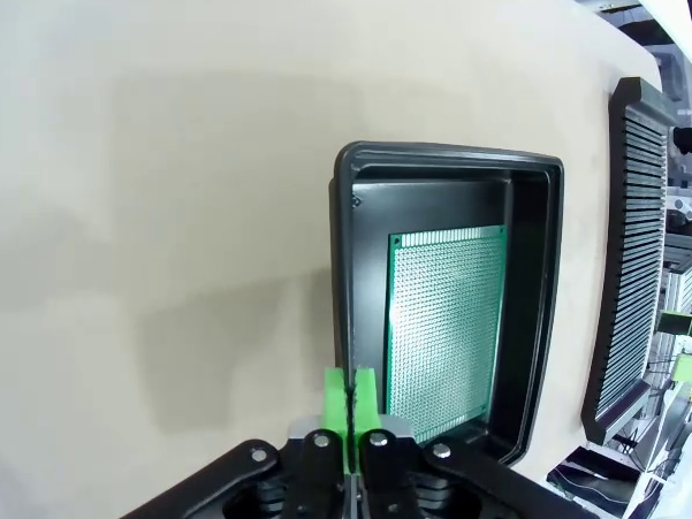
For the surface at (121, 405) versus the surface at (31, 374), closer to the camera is the surface at (31, 374).
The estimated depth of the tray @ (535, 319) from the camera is 19.8 cm.
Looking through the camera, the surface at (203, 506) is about 7.7 cm away.
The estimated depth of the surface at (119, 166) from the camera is 18.0 cm.
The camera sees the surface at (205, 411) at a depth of 22.2 cm.
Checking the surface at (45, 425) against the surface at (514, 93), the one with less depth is the surface at (45, 425).
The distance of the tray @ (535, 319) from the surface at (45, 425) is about 27.1 cm.
